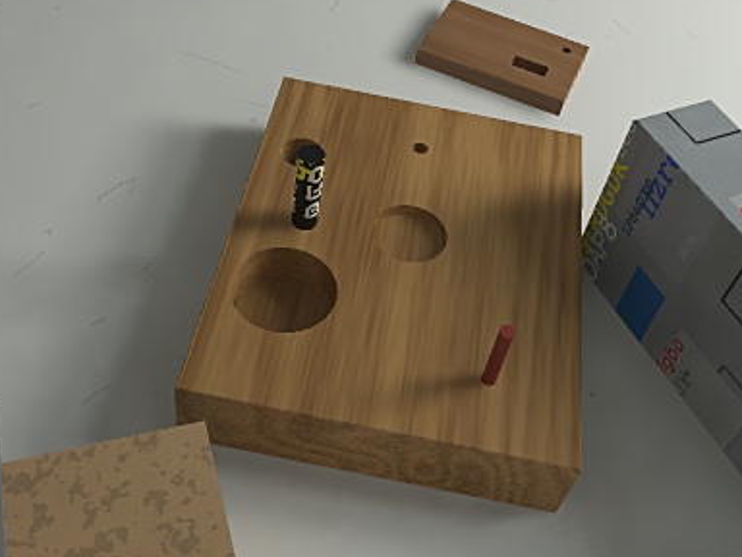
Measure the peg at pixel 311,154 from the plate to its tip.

approx. 1.4 inches

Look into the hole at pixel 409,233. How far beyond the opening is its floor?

approx. 0.2 inches

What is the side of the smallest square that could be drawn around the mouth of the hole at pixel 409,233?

approx. 1.2 inches

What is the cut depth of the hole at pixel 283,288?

approx. 0.8 inches

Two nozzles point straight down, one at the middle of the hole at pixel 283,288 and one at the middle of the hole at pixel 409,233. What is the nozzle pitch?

approx. 2.3 inches

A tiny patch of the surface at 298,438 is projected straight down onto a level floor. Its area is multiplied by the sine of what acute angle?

approx. 0 degrees

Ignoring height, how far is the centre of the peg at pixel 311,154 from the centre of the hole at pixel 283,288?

approx. 1.4 inches

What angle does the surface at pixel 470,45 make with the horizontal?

approx. 0 degrees

